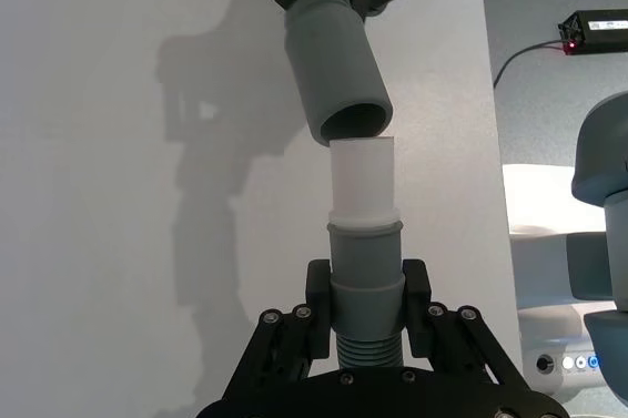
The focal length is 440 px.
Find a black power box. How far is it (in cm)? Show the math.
Location: (607, 30)
Endpoints: (600, 10), (602, 52)
Size in the image = sqrt((602 - 600)^2 + (52 - 10)^2) = 42 px
True size: about 11.8 cm
Depth = focal length * true size / size in the image = 440 * 11.8 / 42 = 123.6 cm
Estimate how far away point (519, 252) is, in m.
0.684
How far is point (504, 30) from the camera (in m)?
1.249
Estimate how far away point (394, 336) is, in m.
0.165
